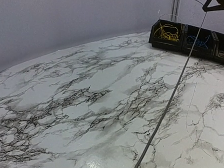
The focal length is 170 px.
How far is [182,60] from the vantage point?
52.8 centimetres

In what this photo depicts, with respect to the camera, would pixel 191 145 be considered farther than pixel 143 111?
No

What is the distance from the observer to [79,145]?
0.908 feet

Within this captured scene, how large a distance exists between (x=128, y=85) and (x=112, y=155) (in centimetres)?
19.9

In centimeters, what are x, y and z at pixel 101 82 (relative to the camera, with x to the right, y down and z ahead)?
(-2.9, -0.5, 43.3)

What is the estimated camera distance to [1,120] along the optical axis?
1.073 ft

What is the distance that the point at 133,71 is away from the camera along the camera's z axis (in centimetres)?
46.9

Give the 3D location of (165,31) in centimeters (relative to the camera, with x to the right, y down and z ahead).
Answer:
(22.9, -23.5, 68.8)

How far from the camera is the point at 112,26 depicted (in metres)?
0.714

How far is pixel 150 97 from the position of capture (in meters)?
0.378

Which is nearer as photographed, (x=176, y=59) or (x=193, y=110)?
(x=193, y=110)

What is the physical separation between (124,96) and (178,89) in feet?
0.465

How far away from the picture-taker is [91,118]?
0.329 meters

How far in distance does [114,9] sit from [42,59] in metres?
0.360

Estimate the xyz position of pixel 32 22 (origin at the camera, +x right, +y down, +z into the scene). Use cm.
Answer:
(-28.5, -22.1, 53.3)

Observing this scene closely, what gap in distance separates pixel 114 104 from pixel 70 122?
10.1cm

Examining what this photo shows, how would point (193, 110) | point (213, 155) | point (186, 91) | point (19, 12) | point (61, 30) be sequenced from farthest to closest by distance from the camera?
point (61, 30), point (19, 12), point (186, 91), point (193, 110), point (213, 155)

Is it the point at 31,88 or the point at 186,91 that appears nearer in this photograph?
the point at 186,91

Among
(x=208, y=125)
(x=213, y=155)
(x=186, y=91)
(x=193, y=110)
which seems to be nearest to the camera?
(x=213, y=155)

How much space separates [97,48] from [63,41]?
0.489ft

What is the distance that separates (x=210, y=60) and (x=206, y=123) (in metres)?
0.334

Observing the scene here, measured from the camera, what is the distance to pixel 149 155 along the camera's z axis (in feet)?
0.843

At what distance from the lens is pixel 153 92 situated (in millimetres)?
395
